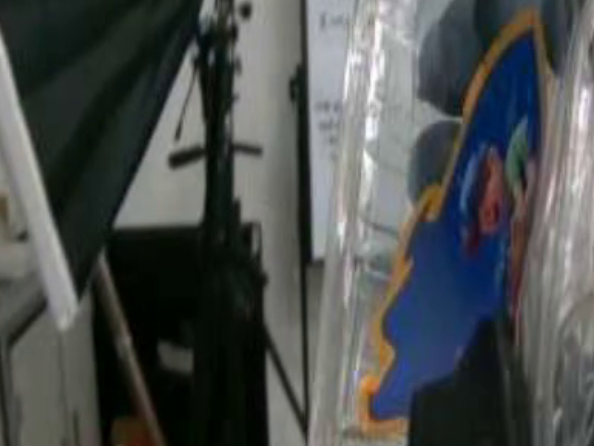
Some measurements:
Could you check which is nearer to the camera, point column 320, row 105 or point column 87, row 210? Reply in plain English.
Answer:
Going with point column 87, row 210.
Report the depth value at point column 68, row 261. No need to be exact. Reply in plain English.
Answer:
The camera is 1.14 m from point column 68, row 261.
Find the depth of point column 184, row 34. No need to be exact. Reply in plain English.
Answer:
1.25 m.
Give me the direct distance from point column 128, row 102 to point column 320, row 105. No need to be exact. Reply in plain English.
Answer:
1.28 m or so.
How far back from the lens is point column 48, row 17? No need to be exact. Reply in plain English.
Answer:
Estimated at 1.13 m.
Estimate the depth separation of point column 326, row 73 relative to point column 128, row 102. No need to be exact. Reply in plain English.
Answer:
Close to 1.21 m.
